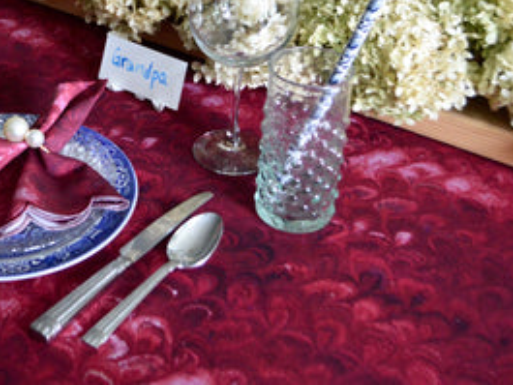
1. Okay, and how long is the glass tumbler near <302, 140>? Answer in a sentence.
The real-world length of the glass tumbler near <302, 140> comes to approximately 0.152m.
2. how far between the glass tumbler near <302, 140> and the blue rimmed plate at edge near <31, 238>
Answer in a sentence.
The 3D distance between the glass tumbler near <302, 140> and the blue rimmed plate at edge near <31, 238> comes to 0.235m.
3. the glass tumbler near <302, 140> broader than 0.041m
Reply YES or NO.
YES.
